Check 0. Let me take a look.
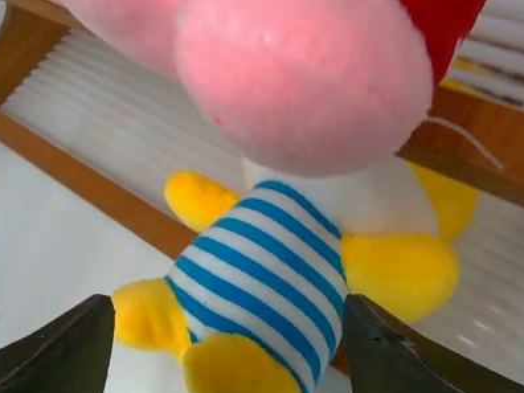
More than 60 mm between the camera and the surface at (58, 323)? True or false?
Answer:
True.
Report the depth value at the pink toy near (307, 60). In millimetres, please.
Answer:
About 66 mm.
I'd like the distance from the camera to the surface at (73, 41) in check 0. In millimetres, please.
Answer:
About 464 mm.
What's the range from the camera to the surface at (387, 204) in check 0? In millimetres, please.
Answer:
About 193 mm.
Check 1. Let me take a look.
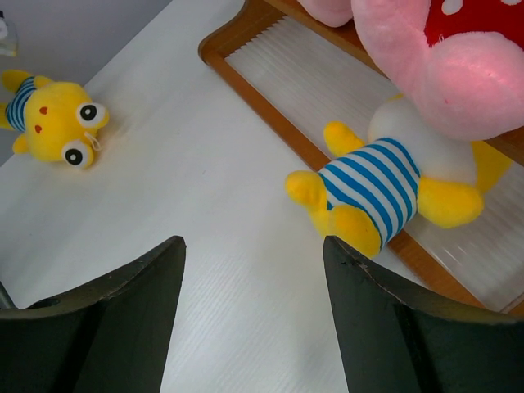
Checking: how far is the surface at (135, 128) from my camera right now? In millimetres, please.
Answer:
About 479 mm.
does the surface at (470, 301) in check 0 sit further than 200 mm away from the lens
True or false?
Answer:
True.
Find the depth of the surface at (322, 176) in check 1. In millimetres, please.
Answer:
About 261 mm.
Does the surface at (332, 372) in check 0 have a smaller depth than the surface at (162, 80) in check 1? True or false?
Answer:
True.
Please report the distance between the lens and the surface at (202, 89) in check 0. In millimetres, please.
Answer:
About 75 mm.
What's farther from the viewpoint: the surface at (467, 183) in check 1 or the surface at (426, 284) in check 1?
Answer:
The surface at (426, 284) in check 1.
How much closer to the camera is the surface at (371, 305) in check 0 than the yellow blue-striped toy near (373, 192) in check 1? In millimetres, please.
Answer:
94 mm.
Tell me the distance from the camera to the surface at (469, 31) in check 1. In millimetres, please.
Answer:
About 124 mm.
